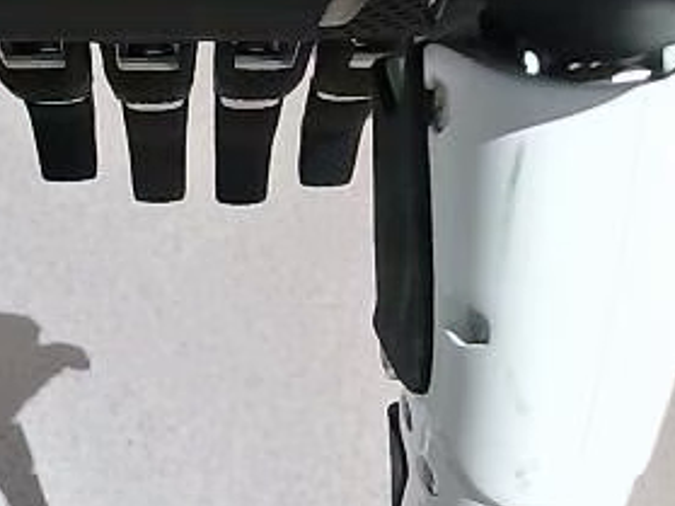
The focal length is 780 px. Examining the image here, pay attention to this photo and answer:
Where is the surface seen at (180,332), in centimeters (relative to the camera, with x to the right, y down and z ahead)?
(-12.7, 6.5, 61.9)

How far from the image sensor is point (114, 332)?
591mm

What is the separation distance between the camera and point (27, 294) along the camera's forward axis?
1.857ft

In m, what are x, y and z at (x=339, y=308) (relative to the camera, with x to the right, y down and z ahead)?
(0.000, 0.050, 0.704)

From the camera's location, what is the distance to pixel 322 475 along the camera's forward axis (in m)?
0.64

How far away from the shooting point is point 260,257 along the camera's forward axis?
0.68m

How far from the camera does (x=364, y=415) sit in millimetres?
677

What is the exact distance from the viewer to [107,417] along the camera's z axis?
1.853 feet

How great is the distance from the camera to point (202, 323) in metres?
0.63

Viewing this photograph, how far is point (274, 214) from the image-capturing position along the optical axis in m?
0.71

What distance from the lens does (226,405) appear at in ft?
2.02

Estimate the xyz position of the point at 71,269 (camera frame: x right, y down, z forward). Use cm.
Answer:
(-20.8, 1.4, 59.1)
